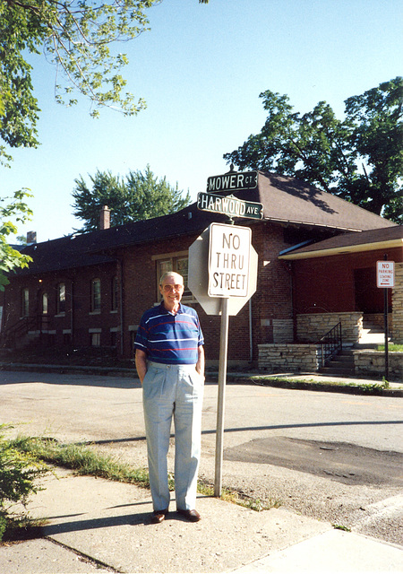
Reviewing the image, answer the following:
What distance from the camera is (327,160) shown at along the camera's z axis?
120 ft

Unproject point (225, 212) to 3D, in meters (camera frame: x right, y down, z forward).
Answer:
(0.24, -0.74, 5.49)

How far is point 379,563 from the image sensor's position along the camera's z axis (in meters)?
3.63

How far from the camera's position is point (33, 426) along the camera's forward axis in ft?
31.3

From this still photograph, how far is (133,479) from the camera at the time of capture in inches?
223

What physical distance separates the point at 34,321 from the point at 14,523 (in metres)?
33.8

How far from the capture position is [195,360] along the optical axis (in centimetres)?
464

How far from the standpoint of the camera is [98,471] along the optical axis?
19.5ft

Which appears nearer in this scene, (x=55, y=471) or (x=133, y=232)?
(x=55, y=471)

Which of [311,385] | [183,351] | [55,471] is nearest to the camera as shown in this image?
[183,351]

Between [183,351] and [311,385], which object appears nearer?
[183,351]

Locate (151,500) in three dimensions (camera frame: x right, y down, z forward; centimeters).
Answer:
(-44, 190, 494)

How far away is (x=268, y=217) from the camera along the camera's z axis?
790 inches

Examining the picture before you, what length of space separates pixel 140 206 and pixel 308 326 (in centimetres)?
3909

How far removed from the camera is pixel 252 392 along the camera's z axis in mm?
14398

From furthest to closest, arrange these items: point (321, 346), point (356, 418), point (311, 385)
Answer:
point (321, 346) → point (311, 385) → point (356, 418)

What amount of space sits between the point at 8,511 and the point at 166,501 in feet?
4.68

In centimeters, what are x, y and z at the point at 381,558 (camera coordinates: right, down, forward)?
(120, 182, 371)

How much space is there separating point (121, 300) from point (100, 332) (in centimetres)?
510

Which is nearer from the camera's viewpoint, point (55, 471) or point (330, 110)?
point (55, 471)

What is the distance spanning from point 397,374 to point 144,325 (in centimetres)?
1259

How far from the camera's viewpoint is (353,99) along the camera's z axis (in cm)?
3681

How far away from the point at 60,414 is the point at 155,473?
699cm
